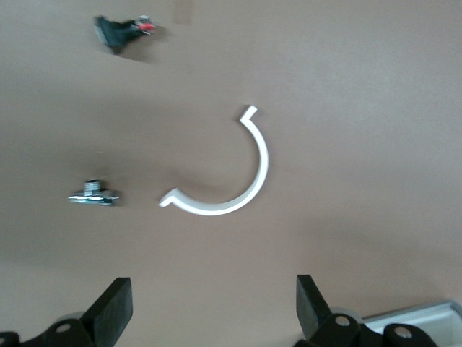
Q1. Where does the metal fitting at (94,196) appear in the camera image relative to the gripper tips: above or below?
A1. The metal fitting at (94,196) appears above the gripper tips in the camera image.

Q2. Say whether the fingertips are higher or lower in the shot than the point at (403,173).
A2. The fingertips are lower in the shot.

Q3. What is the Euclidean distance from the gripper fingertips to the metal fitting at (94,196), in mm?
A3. The metal fitting at (94,196) sits 315 millimeters from the gripper's fingertips.

